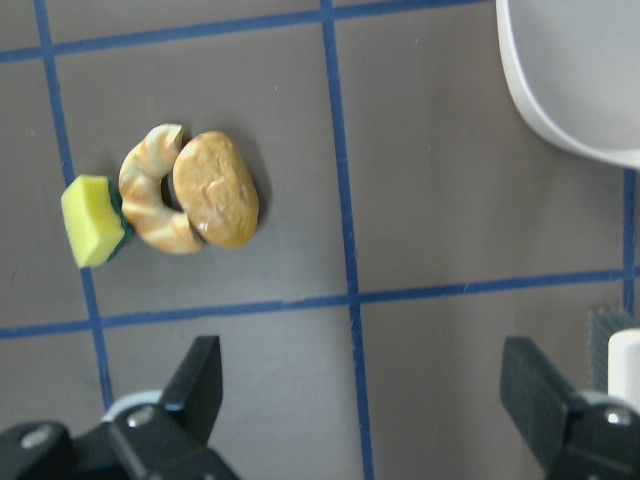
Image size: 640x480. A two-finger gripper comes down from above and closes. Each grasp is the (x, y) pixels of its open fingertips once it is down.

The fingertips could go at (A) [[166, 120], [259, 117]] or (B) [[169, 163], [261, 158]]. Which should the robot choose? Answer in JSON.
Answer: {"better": "B", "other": "misses"}

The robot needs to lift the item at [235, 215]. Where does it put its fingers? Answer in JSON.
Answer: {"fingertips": [[178, 208], [264, 176]]}

